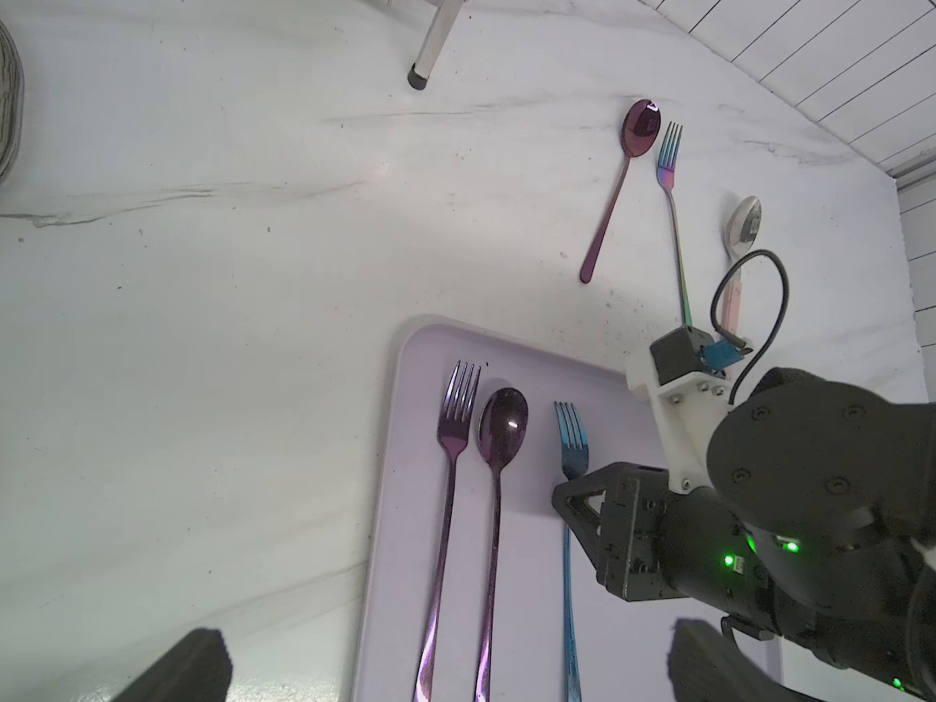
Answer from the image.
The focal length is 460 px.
[INFO] axial distance tip to the purple spoon at pixel [500, 428]: 20.9cm
[INFO] the purple fork at pixel [451, 428] depth: 31.9cm
